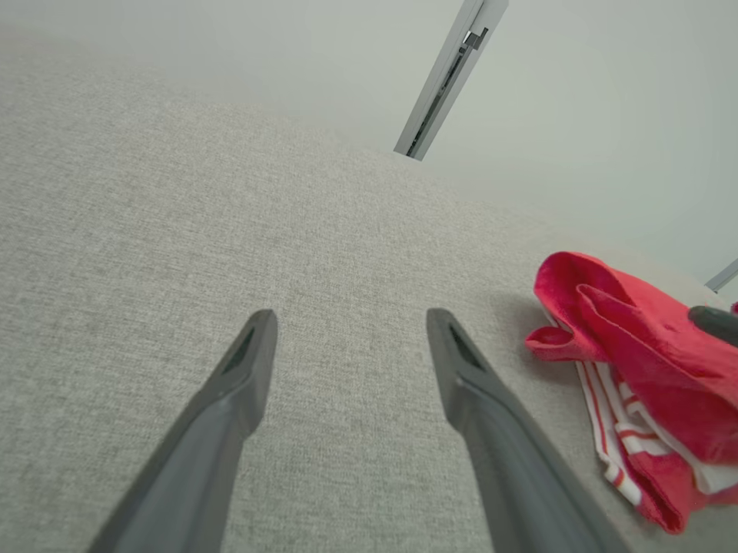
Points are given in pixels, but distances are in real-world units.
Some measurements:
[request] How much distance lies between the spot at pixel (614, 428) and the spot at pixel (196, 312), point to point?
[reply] roughly 9.0 inches
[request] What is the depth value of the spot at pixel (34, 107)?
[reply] roughly 8.8 inches
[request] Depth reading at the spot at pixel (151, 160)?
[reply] roughly 8.9 inches
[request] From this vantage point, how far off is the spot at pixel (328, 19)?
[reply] roughly 25.4 inches
